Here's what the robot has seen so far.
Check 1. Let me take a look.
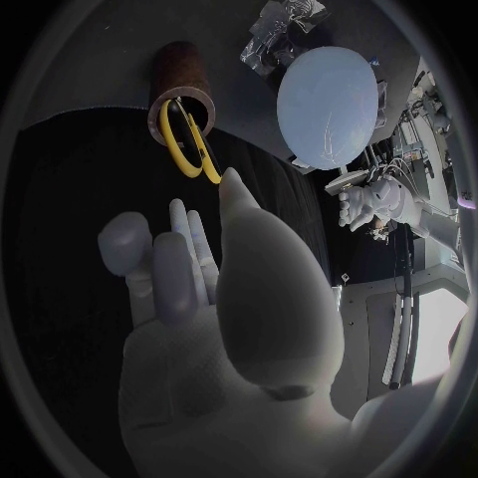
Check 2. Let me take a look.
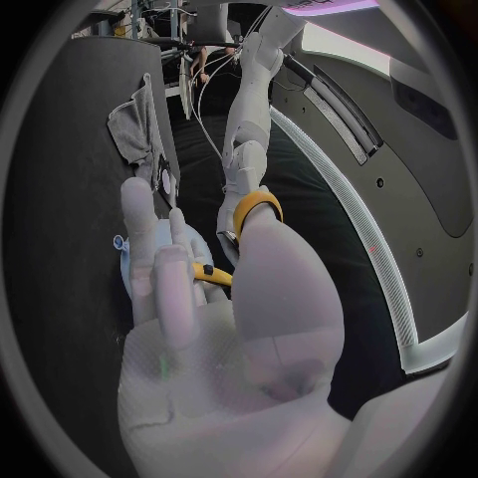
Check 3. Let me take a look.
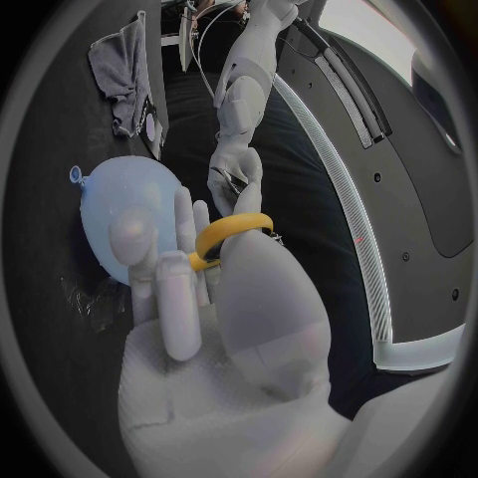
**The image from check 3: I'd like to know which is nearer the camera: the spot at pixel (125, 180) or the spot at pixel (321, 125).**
spot at pixel (125, 180)

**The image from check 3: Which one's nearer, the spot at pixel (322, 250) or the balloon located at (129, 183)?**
balloon located at (129, 183)

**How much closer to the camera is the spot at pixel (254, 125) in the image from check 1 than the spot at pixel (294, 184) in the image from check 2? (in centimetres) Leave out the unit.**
101.5

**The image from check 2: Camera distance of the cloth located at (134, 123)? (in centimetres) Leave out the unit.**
24.2

